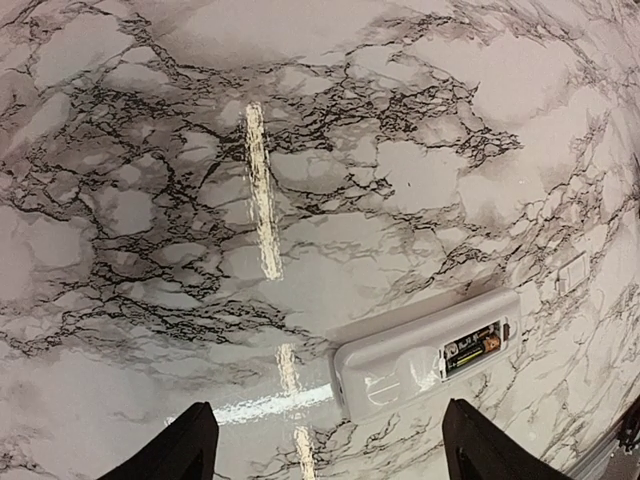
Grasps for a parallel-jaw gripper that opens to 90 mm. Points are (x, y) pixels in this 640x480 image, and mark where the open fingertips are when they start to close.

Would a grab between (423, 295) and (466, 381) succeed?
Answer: Yes

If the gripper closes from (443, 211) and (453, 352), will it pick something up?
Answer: No

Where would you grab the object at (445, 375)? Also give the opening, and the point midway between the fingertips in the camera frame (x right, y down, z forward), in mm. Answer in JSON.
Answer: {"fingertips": [[429, 296], [439, 394]], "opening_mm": 68, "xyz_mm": [66, 62, 192]}

